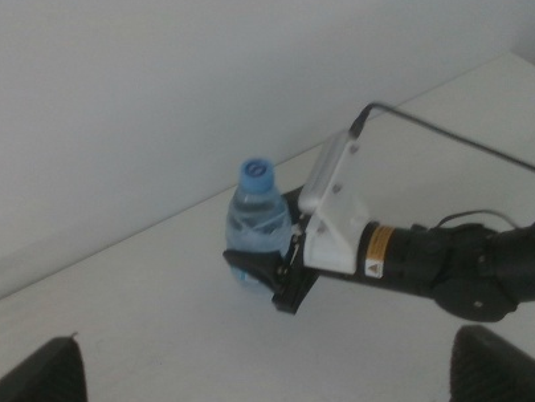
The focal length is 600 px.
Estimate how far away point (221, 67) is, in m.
0.640
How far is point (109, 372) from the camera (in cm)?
62.2
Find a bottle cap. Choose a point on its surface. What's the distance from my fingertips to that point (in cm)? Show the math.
Where the fingertips would meet: at (273, 368), depth ≈ 11.9 cm
Bottle cap: at (257, 167), depth ≈ 54.3 cm
Forward = object depth - fingertip depth = 54.3 - 11.9 = 42.4 cm
Right of the fingertips ≈ -0.1 cm
Down from the fingertips ≈ -8.0 cm
Distance = √(forward² + right² + down²) = √(42.4² + (-0.1)² + (-8.0)²) = 43.1 cm
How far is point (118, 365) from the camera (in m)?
0.625
